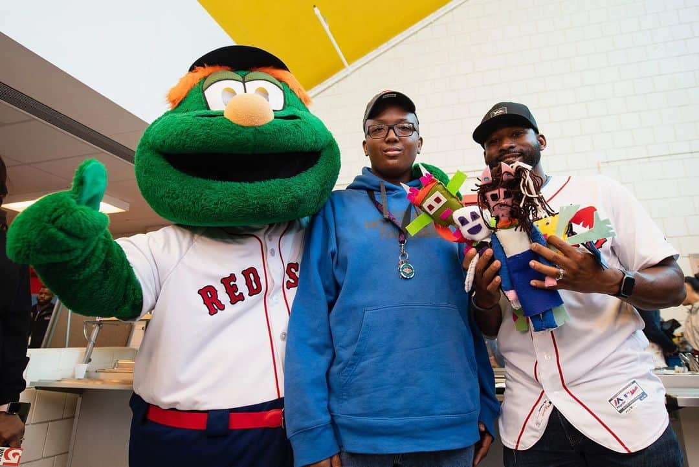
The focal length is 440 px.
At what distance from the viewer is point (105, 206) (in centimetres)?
494

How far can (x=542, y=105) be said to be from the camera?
13.3 feet

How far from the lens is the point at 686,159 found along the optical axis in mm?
3674

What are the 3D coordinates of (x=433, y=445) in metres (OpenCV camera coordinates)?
(0.19, 0.49, 1.01)

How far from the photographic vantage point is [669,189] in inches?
144

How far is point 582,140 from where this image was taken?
3.88 meters

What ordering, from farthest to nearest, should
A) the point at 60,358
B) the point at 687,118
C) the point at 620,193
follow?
the point at 687,118 → the point at 60,358 → the point at 620,193

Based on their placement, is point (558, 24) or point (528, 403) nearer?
point (528, 403)

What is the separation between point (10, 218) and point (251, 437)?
637 cm

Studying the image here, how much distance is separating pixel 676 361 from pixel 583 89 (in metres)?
2.38

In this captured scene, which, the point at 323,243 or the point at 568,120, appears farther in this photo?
the point at 568,120

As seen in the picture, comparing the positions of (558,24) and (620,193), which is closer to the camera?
(620,193)

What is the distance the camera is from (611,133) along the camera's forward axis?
384 centimetres

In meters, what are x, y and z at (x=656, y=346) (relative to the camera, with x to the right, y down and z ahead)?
(2.21, 0.81, 3.17)

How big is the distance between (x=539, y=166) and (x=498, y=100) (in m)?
3.08

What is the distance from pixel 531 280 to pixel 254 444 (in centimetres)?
76

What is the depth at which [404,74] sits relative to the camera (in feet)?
14.8

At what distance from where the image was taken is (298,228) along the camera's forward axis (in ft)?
4.41

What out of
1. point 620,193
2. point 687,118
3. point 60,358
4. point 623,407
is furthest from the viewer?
point 687,118

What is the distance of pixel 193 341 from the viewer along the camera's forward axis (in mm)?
1102

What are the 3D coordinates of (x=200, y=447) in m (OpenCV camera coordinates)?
(-0.35, 0.50, 1.04)

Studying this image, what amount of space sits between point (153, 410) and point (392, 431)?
603mm

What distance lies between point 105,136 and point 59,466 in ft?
7.57
